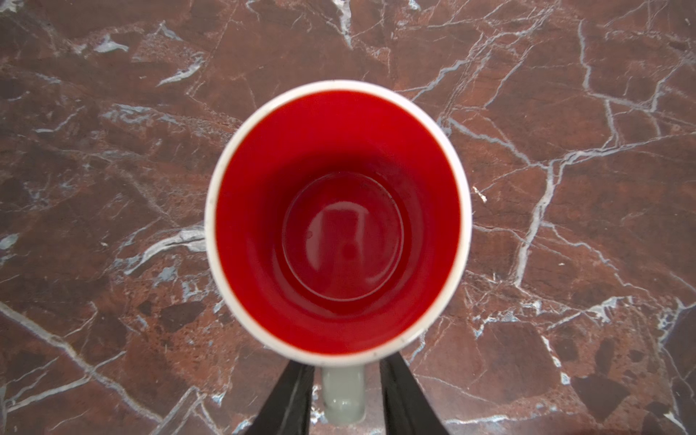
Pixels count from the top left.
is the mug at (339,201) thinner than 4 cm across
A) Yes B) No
B) No
